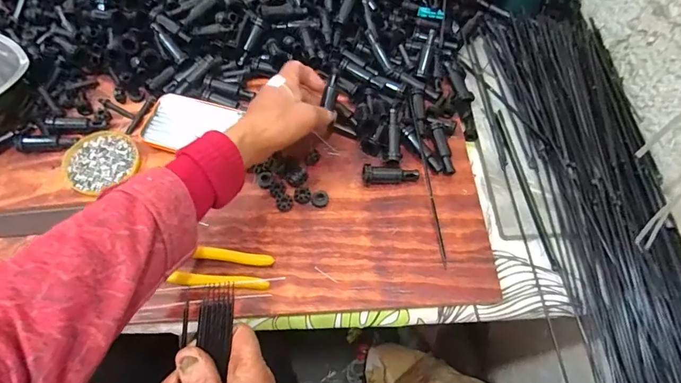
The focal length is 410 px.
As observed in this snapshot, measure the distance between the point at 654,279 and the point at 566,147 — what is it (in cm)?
17.2

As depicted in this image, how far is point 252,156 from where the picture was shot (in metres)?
0.394

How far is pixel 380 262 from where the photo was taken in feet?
1.472

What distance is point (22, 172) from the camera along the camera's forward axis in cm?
49.4

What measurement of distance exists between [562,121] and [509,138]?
0.219ft

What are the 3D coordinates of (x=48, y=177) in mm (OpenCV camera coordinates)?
(-347, -16, 489)

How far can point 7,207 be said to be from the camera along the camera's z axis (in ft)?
1.541

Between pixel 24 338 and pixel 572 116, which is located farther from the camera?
pixel 572 116

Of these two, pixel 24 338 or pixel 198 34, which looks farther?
pixel 198 34

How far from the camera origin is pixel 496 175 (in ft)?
1.665

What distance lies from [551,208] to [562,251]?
5.2 cm

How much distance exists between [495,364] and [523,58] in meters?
0.768

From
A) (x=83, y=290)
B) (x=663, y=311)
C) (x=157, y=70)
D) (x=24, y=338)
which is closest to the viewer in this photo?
(x=24, y=338)

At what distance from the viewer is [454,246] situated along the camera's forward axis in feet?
1.504

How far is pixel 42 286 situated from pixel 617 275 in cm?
52.1

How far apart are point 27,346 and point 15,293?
0.033m

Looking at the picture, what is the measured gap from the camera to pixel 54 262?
26.6 cm

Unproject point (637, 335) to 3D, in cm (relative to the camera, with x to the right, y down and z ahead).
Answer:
(30.5, 14.8, 42.2)

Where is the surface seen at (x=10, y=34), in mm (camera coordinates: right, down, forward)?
(-455, -217, 567)

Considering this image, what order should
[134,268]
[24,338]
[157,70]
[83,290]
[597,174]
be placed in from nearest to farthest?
[24,338]
[83,290]
[134,268]
[597,174]
[157,70]

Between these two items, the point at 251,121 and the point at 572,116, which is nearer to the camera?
the point at 251,121

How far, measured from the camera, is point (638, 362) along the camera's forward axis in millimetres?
412

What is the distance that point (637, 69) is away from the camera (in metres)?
0.518
